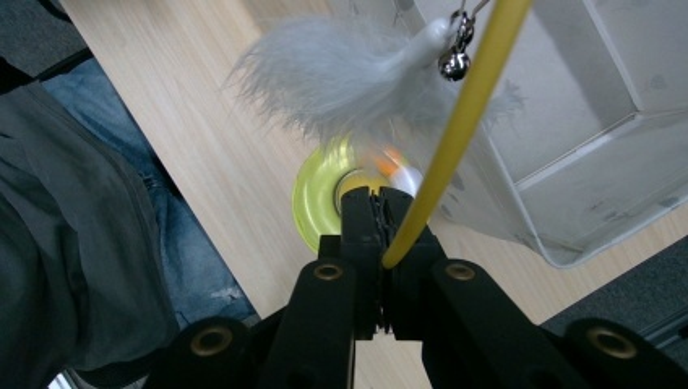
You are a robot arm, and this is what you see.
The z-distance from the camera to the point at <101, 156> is 42.5 cm.
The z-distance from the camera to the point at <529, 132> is 42.4 cm.
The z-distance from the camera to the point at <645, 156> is 32.5 cm.
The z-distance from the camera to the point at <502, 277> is 43.7 cm.
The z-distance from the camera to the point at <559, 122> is 42.4 cm.
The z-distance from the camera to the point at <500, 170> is 23.1 cm.
